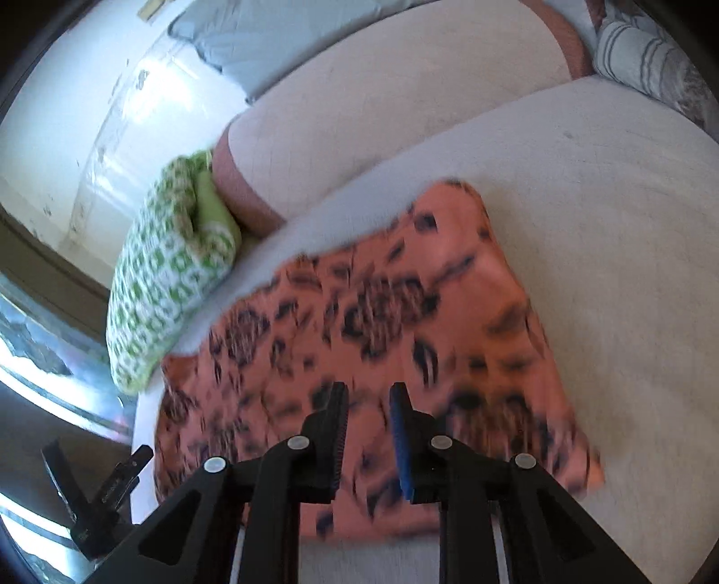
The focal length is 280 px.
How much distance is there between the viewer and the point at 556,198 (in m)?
0.183

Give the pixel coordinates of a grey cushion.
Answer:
[279,40]

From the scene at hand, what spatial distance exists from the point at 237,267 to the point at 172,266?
0.419 feet

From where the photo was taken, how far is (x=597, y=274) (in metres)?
0.141

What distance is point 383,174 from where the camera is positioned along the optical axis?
0.353 meters

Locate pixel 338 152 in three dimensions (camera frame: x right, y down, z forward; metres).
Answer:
(-0.041, -0.256, 0.381)

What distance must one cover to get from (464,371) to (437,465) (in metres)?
0.072

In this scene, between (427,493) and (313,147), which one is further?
(313,147)

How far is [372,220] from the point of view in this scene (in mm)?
306

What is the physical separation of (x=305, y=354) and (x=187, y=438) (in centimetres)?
20.3

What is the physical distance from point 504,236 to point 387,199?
161mm

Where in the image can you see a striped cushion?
(651,59)

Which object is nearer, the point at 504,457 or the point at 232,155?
the point at 504,457

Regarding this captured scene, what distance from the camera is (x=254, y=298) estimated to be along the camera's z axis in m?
0.298

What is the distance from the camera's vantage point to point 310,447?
0.245 feet

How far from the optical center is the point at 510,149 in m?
0.240

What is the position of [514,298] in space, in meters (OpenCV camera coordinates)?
(0.086, -0.009, 0.142)

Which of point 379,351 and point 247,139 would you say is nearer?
point 379,351

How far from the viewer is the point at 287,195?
43.1 cm
